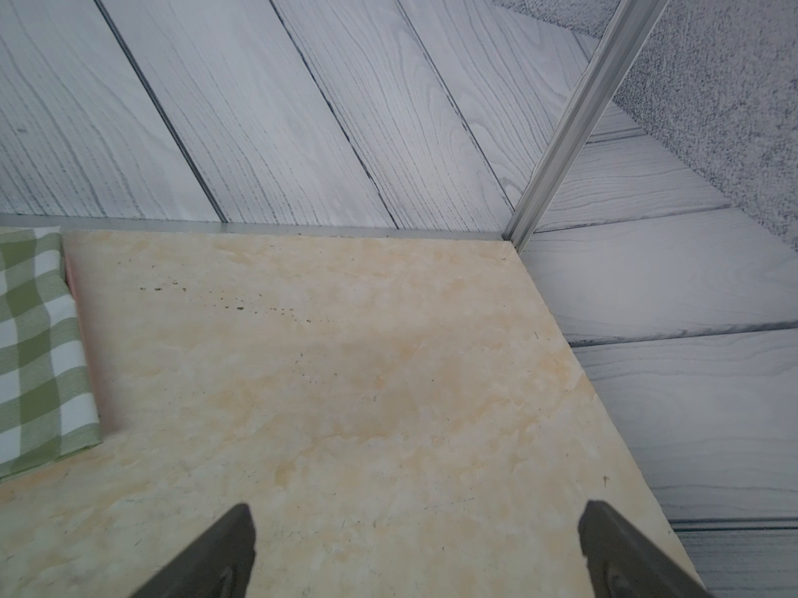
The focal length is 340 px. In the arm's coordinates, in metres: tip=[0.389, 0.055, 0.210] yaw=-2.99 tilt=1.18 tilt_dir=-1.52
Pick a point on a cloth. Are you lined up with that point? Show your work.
Cloth: at (24, 418)
Spot straight below the gripper: (361, 576)
Offset right in the image ~ -0.243 m
Offset up in the image ~ 0.077 m
Image right, in the arm's axes = (cos(yaw), sin(yaw)) = (cos(-2.99), sin(-2.99)) = (-0.989, -0.151)
Image up, in the arm's axes = (-sin(yaw), cos(yaw)) = (0.151, -0.989)
Move = offset right * image right + offset up * image up = -0.243 * (-0.989, -0.151) + 0.077 * (0.151, -0.989) = (0.252, -0.039) m
New position = tip + move = (0.389, 0.055) + (0.252, -0.039) = (0.641, 0.016) m
Distance to move = sqrt(0.252**2 + (-0.039)**2) = 0.255 m
Lined up (within 0.02 m)? 0.255 >= 0.02, so no
